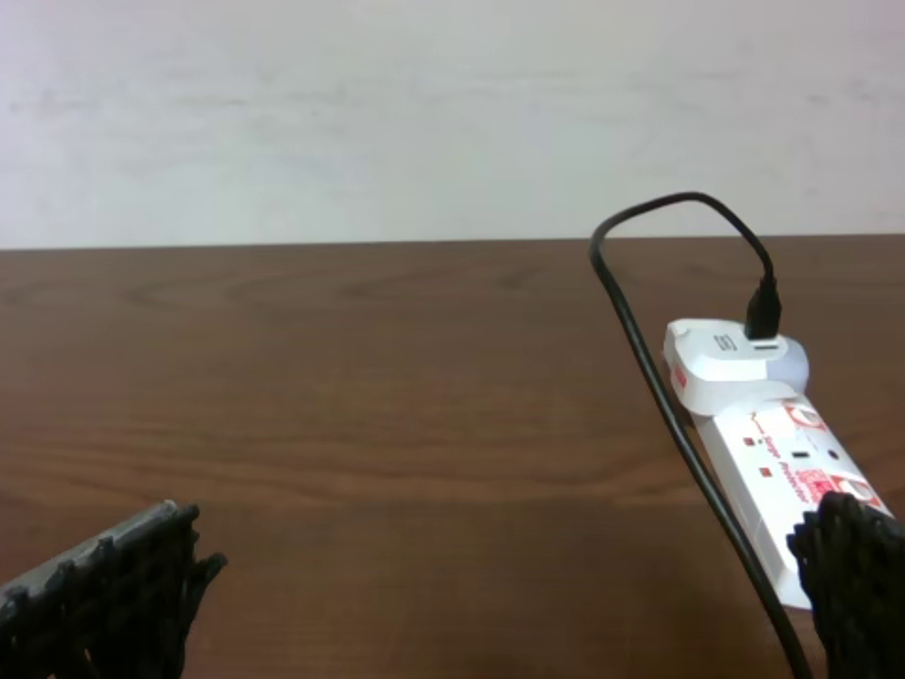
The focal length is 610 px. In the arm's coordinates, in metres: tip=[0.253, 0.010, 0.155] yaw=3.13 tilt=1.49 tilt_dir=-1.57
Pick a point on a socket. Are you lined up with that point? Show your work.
Socket: at (775, 453)
Going straight down, the gripper lands: below the picture
Error right in the picture ≈ 0.141 m
Error up in the picture ≈ 0.180 m
Picture right, in the arm's axes = (cos(yaw), sin(yaw)) = (cos(3.13), sin(3.13)) = (-1.000, 0.012)
Picture up, in the arm's axes = (-sin(yaw), cos(yaw)) = (-0.012, -1.000)
Move = error right * picture right + error up * picture up = 0.141 * (-1.000, 0.012) + 0.180 * (-0.012, -1.000) = (-0.143, -0.178) m
Target = tip + move = (0.253, 0.010) + (-0.143, -0.178) = (0.110, -0.168) m
Length of the move = sqrt((-0.143)^2 + (-0.178)^2) = 0.228 m
Lined up (within 0.02 m)? 0.228 >= 0.02, so no
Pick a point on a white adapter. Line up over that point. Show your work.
White adapter: at (730, 359)
Going straight down, the gripper lands: below the picture
Error right in the picture ≈ 0.126 m
Error up in the picture ≈ 0.223 m
Picture right, in the arm's axes = (cos(yaw), sin(yaw)) = (cos(3.13), sin(3.13)) = (-1.000, 0.012)
Picture up, in the arm's axes = (-sin(yaw), cos(yaw)) = (-0.012, -1.000)
Move = error right * picture right + error up * picture up = 0.126 * (-1.000, 0.012) + 0.223 * (-0.012, -1.000) = (-0.129, -0.221) m
Target = tip + move = (0.253, 0.010) + (-0.129, -0.221) = (0.124, -0.211) m
Length of the move = sqrt((-0.129)^2 + (-0.221)^2) = 0.256 m
Already lined up (within 0.02 m)? 0.256 >= 0.02, so no
